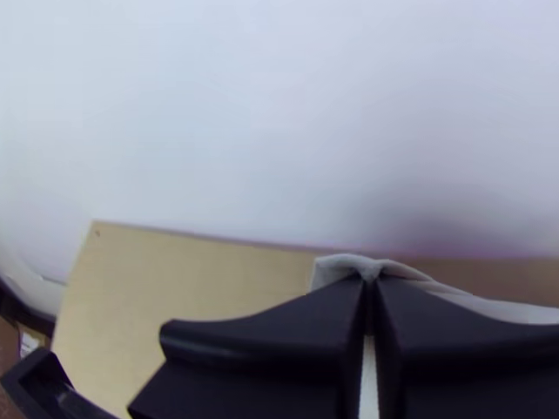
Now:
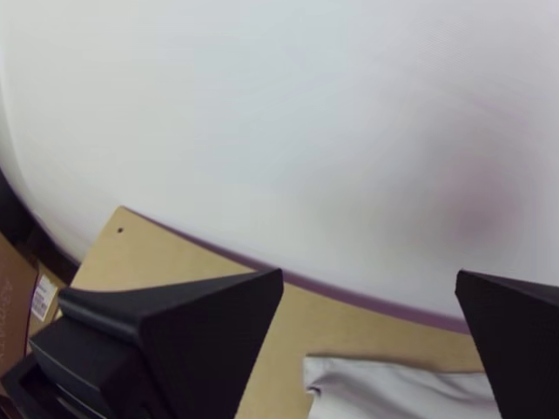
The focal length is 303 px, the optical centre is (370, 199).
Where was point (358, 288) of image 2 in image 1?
[246, 234]
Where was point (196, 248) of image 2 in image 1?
[148, 231]
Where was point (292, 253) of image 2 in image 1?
[202, 218]
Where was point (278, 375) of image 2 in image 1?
[206, 291]
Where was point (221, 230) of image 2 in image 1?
[161, 214]
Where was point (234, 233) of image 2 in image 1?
[169, 214]
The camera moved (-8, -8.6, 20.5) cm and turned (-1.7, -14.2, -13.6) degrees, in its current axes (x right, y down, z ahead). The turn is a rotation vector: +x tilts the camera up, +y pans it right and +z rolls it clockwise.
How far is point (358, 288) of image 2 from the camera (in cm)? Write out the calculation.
In image 1: (246, 234)
Lens distortion: too large to triangulate
Depth: about 30.7 cm
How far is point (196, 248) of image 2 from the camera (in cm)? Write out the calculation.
In image 1: (148, 231)
Lens distortion: too large to triangulate
Depth: about 27.6 cm
